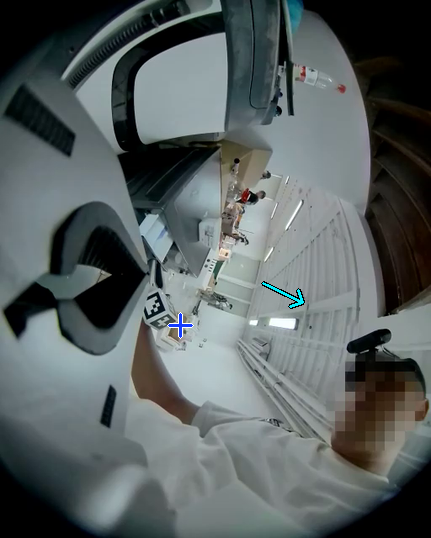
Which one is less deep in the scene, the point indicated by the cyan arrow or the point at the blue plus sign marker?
point indicated by the cyan arrow
